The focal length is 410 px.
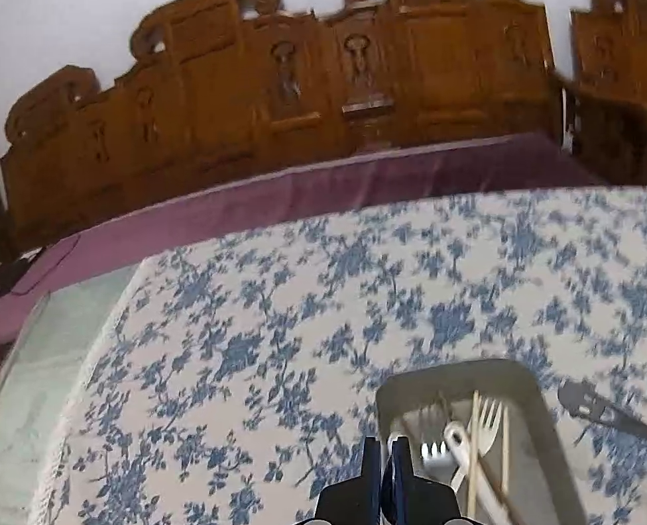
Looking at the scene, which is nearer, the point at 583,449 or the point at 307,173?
the point at 583,449

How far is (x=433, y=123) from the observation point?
116.3 cm

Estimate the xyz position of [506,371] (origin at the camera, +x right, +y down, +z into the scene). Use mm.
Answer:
(141, 81, 285)

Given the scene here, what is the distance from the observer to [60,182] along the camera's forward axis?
1.351 meters

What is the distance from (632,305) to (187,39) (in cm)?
136.9

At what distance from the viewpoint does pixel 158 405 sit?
0.401 meters

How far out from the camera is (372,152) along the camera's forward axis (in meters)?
1.223

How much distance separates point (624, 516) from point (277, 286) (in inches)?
17.98

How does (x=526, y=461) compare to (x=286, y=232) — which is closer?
(x=526, y=461)

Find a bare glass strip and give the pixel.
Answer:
(30,388)

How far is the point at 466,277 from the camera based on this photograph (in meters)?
0.456

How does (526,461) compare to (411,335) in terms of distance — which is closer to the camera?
(526,461)

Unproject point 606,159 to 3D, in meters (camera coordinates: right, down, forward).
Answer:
(0.665, -0.293, 0.802)

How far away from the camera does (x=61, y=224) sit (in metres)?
1.409

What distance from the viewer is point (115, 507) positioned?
303 millimetres

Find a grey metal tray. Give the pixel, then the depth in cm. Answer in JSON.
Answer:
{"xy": [550, 428], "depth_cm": 23.7}

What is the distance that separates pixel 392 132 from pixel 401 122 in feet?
0.139

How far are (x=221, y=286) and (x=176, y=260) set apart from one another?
6.12 inches

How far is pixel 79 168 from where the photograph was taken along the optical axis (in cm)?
132.7
